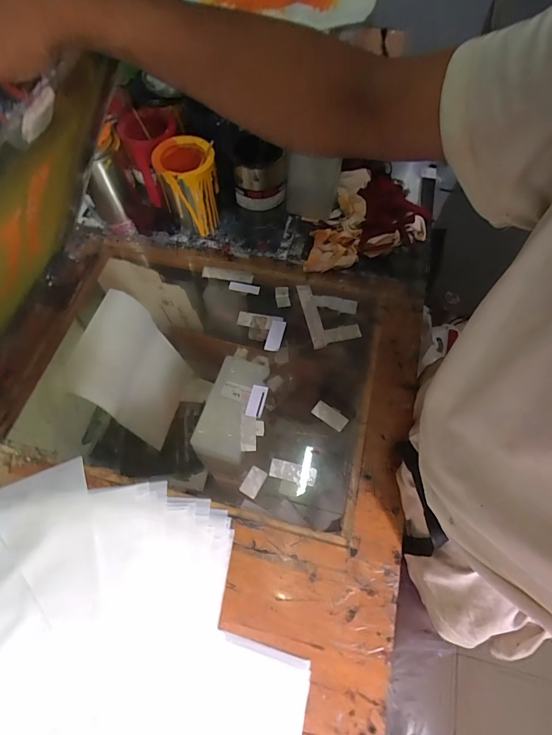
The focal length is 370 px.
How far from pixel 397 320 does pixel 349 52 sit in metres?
0.396

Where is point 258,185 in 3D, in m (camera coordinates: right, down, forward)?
(-0.032, -0.335, 0.676)

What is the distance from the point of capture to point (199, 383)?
1.231 meters

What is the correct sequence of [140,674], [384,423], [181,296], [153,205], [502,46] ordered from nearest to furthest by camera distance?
[502,46] < [140,674] < [384,423] < [153,205] < [181,296]

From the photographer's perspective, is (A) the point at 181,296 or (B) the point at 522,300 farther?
(A) the point at 181,296

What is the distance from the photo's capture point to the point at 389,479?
546 millimetres

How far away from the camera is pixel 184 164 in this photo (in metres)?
0.711

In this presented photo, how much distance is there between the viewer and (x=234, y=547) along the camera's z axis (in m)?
0.507

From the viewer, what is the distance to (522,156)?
26.9cm

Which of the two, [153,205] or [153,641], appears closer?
[153,641]

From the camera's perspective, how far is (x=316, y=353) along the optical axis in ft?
2.116

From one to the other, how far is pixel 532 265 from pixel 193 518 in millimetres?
491

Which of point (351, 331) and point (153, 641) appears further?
point (351, 331)

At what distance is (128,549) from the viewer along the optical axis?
0.498 metres

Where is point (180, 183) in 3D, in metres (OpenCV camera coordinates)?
(-0.164, -0.318, 0.633)

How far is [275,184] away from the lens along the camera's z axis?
0.695 meters

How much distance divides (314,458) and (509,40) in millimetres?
497

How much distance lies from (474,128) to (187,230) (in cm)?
57.4

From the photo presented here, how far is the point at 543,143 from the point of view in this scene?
0.259 metres

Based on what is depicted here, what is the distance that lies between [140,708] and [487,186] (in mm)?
633

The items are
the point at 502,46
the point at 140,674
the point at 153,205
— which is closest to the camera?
the point at 502,46

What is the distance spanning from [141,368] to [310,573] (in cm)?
49.6

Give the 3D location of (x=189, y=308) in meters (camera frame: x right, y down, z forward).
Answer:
(-0.209, -0.143, 0.887)
